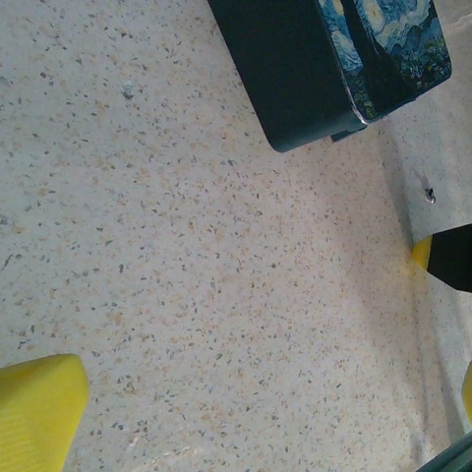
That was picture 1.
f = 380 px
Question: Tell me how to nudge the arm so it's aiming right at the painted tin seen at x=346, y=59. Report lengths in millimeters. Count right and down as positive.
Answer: 40, -64

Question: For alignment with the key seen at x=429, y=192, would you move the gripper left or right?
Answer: right

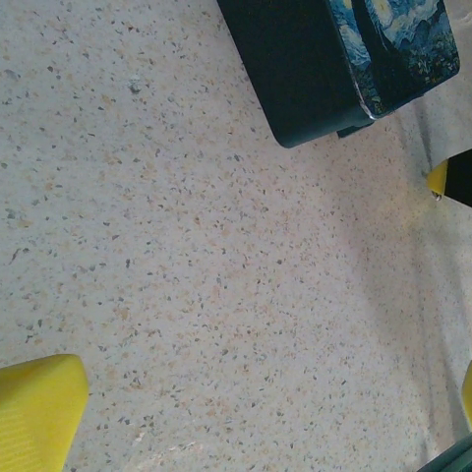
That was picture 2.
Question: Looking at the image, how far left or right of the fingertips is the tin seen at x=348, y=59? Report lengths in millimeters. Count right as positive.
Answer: 40

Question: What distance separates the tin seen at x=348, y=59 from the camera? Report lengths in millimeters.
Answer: 210

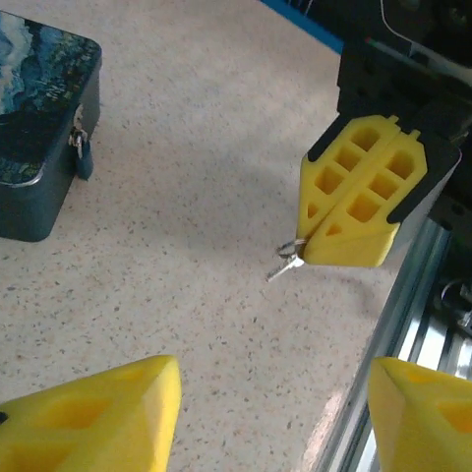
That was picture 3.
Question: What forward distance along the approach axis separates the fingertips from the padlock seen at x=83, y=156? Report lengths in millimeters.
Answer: 250

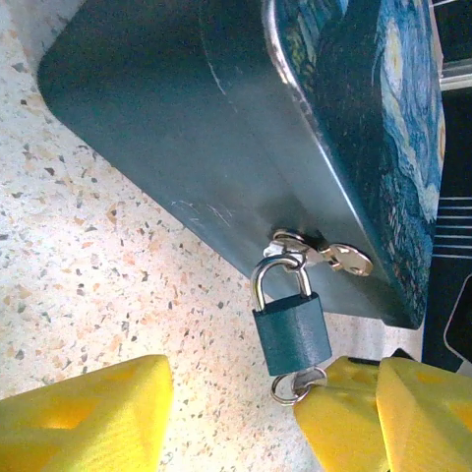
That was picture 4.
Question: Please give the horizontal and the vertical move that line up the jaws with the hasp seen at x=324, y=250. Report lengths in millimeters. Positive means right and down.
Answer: 16, -11

